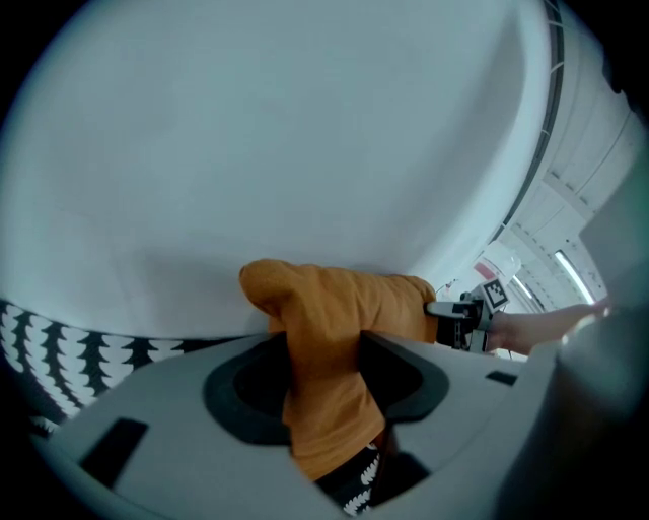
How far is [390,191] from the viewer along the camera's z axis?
0.141 meters

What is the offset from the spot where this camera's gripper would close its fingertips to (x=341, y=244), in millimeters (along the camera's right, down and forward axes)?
(8, -68, 45)

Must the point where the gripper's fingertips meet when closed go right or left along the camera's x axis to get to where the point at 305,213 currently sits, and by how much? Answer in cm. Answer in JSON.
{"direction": "left", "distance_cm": 2.3}

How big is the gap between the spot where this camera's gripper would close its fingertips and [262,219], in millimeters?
97

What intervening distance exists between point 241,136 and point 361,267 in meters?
0.187

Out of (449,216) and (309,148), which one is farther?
(449,216)

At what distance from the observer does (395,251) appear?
0.747ft

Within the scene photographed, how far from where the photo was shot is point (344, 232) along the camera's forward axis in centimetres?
14.6

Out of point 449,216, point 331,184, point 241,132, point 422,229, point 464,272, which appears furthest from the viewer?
point 464,272

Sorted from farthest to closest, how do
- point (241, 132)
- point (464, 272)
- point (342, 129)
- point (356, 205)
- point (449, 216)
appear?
point (464, 272) > point (449, 216) > point (356, 205) > point (342, 129) > point (241, 132)

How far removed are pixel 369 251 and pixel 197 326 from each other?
21.9 centimetres

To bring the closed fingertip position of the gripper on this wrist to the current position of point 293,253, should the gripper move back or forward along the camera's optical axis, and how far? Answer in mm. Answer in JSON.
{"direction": "forward", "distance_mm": 22}

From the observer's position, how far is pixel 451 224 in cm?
29.6

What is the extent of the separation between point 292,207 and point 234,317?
0.435 ft

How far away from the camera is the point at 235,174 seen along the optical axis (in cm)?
7.5

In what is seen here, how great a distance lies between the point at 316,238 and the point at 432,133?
160mm

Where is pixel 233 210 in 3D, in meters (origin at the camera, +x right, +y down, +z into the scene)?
(-0.059, -0.031, 0.088)

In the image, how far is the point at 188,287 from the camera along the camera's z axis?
98 millimetres

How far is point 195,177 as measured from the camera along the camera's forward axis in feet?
0.211

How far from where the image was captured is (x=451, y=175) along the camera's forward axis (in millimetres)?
172

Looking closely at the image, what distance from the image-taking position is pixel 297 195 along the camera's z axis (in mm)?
103

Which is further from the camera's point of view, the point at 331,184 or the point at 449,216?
the point at 449,216

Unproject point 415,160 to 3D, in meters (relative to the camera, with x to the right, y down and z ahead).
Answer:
(0.092, -0.100, 0.128)

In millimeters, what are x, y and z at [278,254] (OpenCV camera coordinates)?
(-39, -4, 124)

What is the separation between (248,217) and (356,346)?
10.9 centimetres

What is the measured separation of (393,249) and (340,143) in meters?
0.170

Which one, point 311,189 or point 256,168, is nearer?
point 256,168
